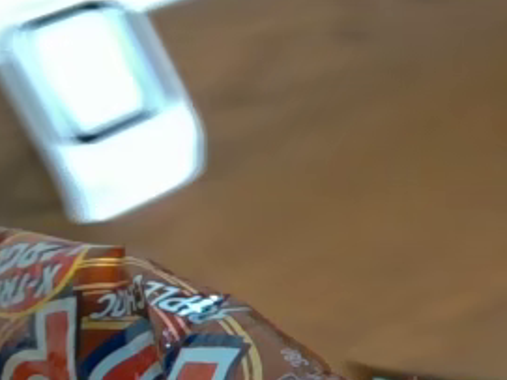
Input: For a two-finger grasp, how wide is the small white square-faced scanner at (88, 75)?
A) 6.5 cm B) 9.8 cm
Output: B) 9.8 cm
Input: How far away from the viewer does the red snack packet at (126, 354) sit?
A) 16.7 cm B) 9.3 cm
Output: B) 9.3 cm
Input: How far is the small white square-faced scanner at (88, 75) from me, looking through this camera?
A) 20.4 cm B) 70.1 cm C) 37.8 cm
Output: C) 37.8 cm
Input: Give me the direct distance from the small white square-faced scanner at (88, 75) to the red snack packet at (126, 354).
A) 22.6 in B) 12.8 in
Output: B) 12.8 in
